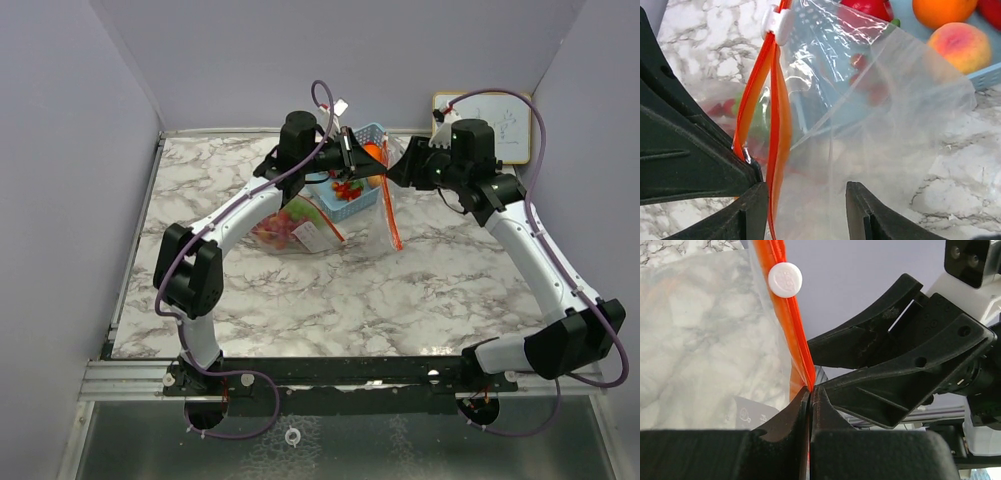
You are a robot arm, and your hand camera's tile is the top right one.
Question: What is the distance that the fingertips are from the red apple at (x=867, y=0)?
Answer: roughly 323 mm

